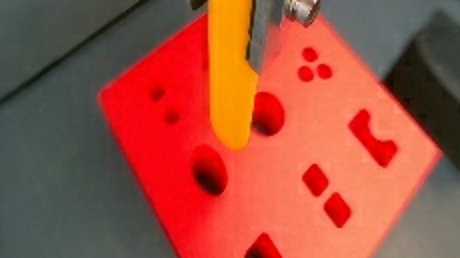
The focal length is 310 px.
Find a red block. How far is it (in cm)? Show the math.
Location: (273, 235)
Edges: (170, 240), (379, 86)
Apparent size = √((379 - 170)² + (240 - 86)²) = 260 px
Physical size ≈ 23.0 cm
Distance = focal length · physical size / apparent size = 310 · 23.0 / 260 = 27.4 cm
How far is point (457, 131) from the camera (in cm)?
31.9
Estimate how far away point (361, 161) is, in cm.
27.9
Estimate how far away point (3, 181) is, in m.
0.306
